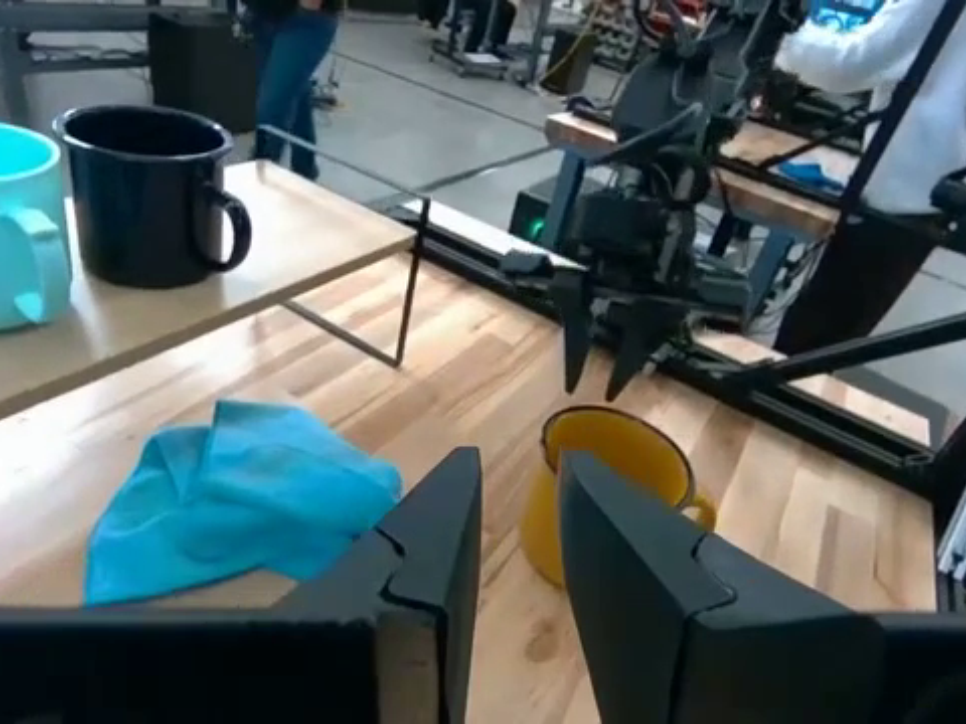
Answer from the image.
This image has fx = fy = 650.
Which way, right or left, would the amber-yellow mug @ column 600, row 431 travel in the picture if someone kicked it straight away from the black mug @ column 131, row 244?

right

Switching this landscape shot to portrait by rotating it 90 degrees to the left, is the black mug @ column 131, row 244 above or below the amber-yellow mug @ column 600, row 431?

below

If x were measured rightward from the left edge, which of the blue-teal cloth @ column 252, row 493 and the image centre would have the higher x, the centre or the object?

the centre

Would a gripper entering from the right border of the photo reach the blue-teal cloth @ column 252, row 493 sooner than one entering from the left border?

no

